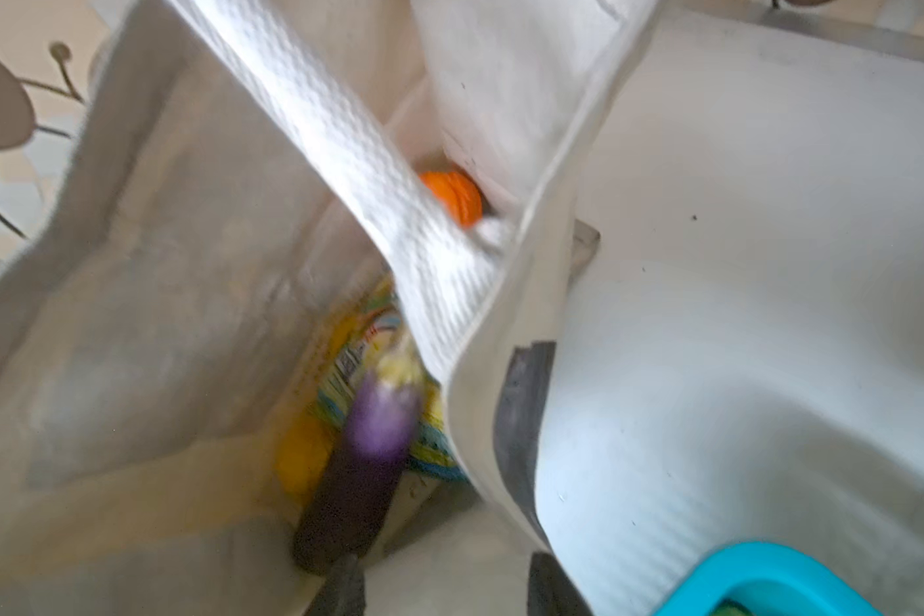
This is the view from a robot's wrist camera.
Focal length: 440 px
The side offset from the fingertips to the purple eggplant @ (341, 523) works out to 6.4 centimeters to the left.
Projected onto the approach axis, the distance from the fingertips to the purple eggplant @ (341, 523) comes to 13.7 centimeters.
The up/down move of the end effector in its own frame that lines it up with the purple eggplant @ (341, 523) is 14.3 centimeters down.
